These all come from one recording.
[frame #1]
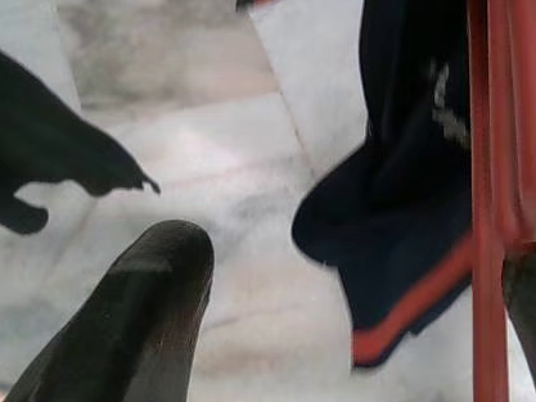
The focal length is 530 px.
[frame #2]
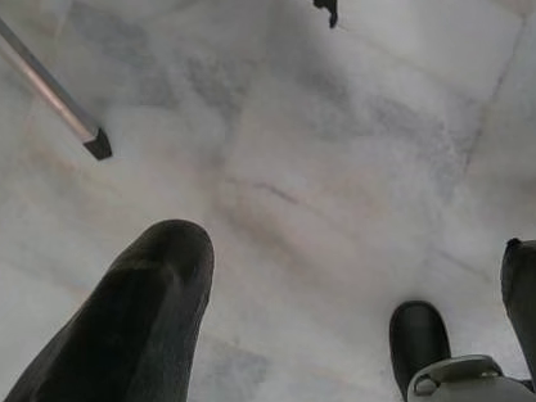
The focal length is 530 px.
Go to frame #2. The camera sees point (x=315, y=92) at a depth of 65 cm.
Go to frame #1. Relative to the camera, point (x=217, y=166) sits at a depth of 81 cm.
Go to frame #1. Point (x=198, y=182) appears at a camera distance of 81 cm.
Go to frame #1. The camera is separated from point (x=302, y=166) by 79 cm.
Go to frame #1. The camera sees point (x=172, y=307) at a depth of 8 cm.
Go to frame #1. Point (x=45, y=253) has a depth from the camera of 82 cm.
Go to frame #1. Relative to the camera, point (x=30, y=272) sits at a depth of 81 cm.
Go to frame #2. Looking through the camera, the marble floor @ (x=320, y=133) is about 65 cm away.
